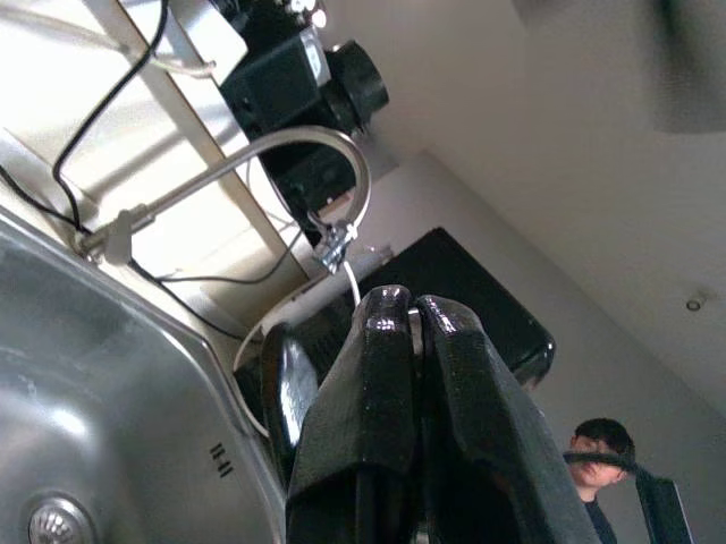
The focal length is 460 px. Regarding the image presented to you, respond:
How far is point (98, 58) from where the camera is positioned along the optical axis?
1.487 ft

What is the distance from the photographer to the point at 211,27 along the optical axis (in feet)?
1.469

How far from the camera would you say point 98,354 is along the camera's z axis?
0.580 m

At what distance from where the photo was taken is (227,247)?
764 millimetres

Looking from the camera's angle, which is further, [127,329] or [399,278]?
[399,278]

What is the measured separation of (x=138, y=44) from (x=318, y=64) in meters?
0.311

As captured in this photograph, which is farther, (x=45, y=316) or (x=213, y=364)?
(x=213, y=364)

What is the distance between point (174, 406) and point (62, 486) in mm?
148

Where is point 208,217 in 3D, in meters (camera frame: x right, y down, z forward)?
(-0.240, -0.089, 0.690)

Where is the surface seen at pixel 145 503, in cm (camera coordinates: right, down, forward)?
(-28.7, 29.3, 59.2)

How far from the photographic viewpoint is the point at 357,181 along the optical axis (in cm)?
50.4

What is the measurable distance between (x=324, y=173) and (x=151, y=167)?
30.6 centimetres

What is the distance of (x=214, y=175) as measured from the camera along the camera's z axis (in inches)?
21.54

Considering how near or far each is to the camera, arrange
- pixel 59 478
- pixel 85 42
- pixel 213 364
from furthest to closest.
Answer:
1. pixel 213 364
2. pixel 59 478
3. pixel 85 42

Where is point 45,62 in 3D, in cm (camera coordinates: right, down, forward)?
(-30.5, -20.3, 43.1)

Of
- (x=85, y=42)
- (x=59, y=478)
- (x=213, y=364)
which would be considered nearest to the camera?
(x=85, y=42)

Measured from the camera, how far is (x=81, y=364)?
1.885ft

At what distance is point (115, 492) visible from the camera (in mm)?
588

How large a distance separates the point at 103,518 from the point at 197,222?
402 millimetres

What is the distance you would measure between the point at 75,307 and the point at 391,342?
1.809 feet

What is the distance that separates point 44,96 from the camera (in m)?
0.450

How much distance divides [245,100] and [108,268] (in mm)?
289

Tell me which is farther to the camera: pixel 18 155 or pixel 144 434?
pixel 144 434
